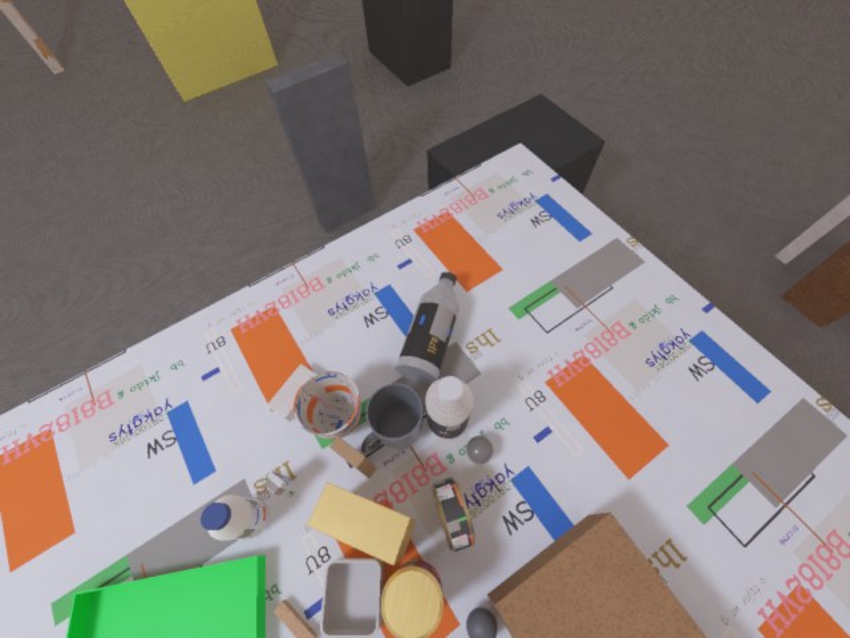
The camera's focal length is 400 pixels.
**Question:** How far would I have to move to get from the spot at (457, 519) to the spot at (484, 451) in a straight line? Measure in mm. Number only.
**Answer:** 107

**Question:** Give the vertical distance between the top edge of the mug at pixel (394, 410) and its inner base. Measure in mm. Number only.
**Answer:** 81

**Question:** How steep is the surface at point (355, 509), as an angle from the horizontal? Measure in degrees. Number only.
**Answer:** 0

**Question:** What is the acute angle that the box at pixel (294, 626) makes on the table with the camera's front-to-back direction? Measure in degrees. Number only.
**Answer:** 49

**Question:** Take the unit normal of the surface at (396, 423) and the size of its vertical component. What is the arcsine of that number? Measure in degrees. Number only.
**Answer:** 90

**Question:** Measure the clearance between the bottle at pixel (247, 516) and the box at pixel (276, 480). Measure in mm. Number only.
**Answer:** 26

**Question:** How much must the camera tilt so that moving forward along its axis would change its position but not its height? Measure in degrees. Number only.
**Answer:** 62

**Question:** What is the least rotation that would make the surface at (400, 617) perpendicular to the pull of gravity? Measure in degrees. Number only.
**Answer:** 0

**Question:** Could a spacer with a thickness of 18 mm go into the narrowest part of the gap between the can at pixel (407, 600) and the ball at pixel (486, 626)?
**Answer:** yes

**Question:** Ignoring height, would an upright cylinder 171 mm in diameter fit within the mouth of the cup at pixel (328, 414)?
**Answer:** no

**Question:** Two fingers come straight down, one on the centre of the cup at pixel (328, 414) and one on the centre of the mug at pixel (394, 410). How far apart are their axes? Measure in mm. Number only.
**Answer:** 93

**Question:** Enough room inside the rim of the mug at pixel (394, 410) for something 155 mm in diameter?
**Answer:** no

